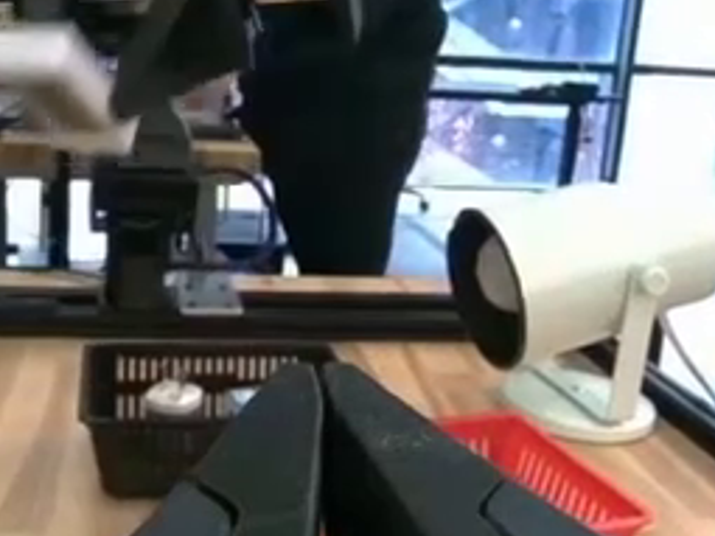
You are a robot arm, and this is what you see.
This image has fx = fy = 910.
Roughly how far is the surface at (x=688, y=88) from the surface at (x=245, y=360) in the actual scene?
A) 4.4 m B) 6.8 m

A)

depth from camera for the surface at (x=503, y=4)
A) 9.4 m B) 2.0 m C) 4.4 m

C)

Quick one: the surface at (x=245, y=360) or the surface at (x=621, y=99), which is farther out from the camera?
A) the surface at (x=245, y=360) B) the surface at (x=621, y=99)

B)

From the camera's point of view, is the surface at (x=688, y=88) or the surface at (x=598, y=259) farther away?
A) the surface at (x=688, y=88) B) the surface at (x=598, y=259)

A)

